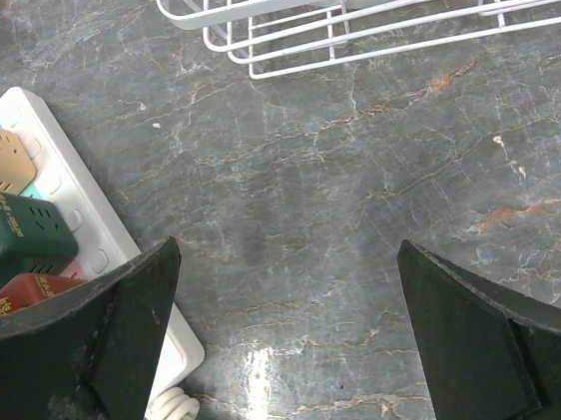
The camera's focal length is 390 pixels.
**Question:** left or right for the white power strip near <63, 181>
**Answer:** left

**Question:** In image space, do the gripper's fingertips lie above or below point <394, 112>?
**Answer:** below

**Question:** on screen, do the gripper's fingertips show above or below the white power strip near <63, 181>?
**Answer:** below

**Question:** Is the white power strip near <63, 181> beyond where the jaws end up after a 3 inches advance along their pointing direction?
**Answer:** yes

